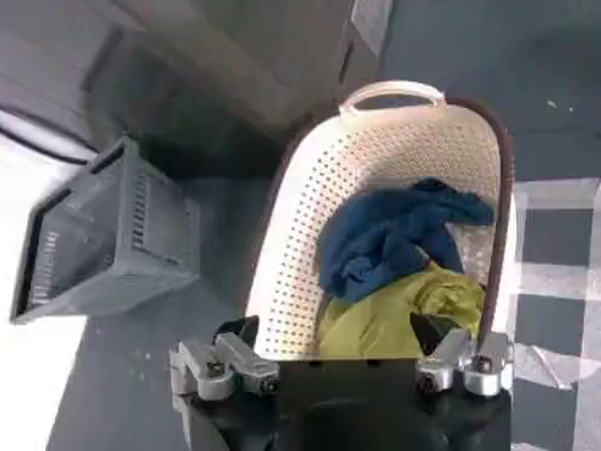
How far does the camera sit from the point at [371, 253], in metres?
Approximately 0.529 metres.

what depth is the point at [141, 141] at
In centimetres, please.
75.1 centimetres from the camera.

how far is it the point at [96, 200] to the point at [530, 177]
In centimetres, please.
I'd say 77.8 centimetres.

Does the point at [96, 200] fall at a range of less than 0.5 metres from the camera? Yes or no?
No.

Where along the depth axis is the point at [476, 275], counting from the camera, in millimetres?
Close to 479 millimetres.

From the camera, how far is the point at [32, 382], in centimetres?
Somewhere near 92.8 centimetres.

